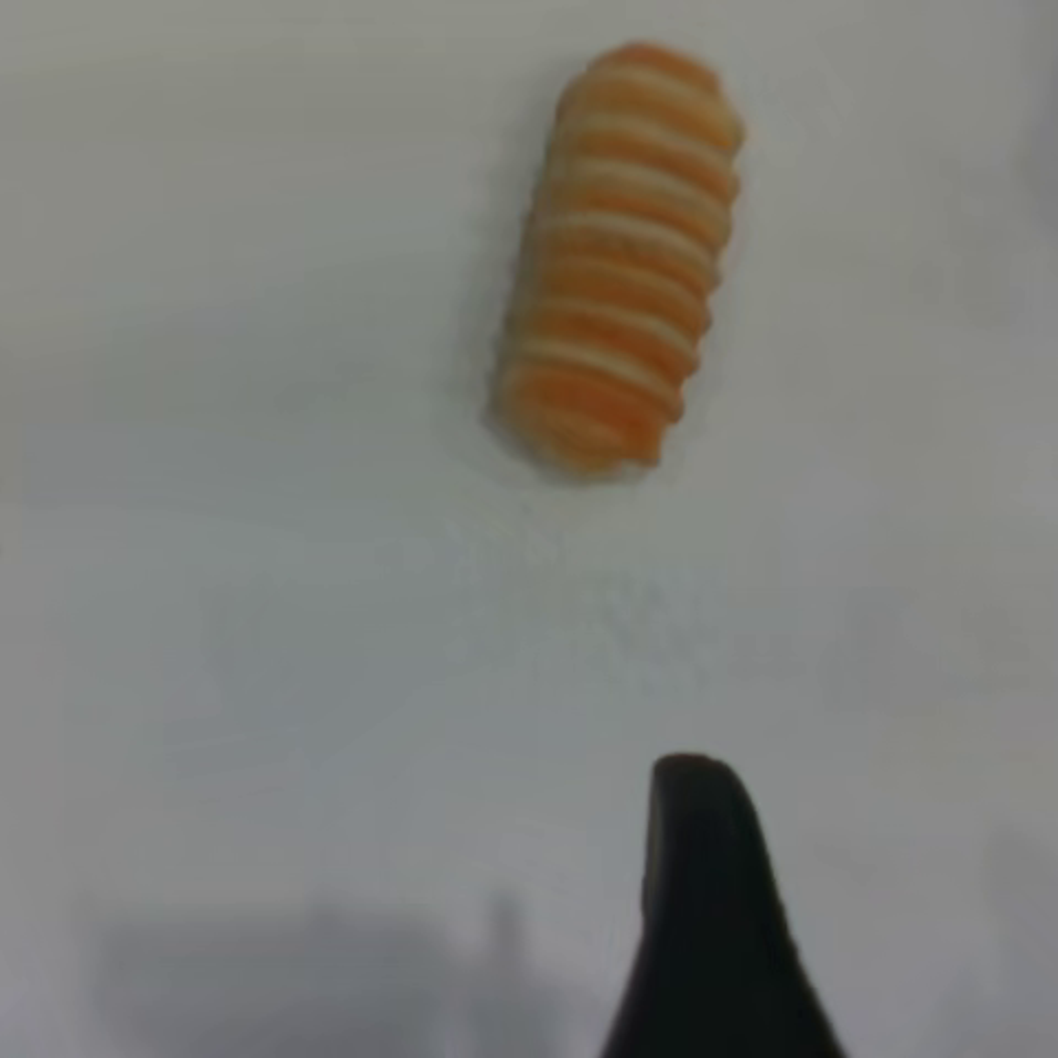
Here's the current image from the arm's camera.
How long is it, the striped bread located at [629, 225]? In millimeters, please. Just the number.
115
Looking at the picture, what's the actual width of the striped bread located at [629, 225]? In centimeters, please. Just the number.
5.4
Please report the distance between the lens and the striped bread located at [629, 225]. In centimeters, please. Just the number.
35.7
